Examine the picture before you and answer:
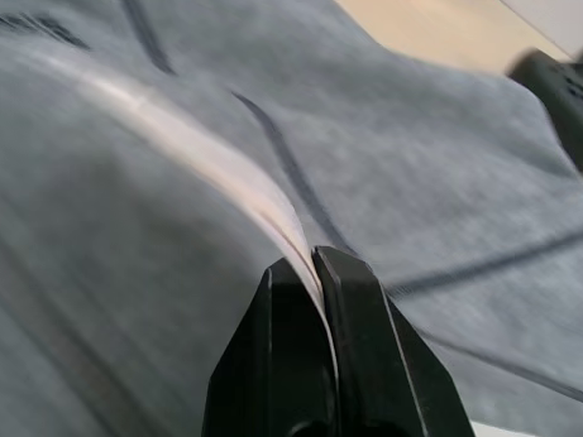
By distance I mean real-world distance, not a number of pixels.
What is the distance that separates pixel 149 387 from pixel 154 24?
0.12 meters

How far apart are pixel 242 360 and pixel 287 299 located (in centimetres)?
1.2

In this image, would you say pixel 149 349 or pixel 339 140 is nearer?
pixel 149 349

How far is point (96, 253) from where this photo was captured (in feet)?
0.33

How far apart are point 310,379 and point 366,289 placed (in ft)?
0.06

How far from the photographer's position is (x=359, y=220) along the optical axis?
0.15 meters

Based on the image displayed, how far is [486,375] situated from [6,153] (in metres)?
0.13

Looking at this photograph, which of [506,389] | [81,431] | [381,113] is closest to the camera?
[81,431]

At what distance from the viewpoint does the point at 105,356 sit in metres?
0.09

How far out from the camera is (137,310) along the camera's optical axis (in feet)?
0.32

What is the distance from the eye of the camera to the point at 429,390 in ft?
0.20

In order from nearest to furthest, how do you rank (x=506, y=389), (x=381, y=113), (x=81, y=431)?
(x=81, y=431) → (x=506, y=389) → (x=381, y=113)

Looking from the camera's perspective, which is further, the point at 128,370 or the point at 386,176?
the point at 386,176

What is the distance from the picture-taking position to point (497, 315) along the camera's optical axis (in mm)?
158

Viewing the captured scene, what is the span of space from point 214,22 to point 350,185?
7.4 cm

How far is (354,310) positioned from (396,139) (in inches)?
4.87

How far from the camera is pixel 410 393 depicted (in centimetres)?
6.1

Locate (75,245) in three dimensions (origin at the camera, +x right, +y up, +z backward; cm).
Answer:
(-4.5, -0.6, -10.1)

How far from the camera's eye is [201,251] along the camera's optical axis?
0.339 feet

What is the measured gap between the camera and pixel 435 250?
0.537ft

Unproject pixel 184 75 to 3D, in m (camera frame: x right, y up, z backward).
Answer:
(-0.034, 0.046, -0.159)

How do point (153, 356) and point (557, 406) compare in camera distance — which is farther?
point (557, 406)

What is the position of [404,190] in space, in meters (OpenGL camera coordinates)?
(0.038, 0.009, -0.171)
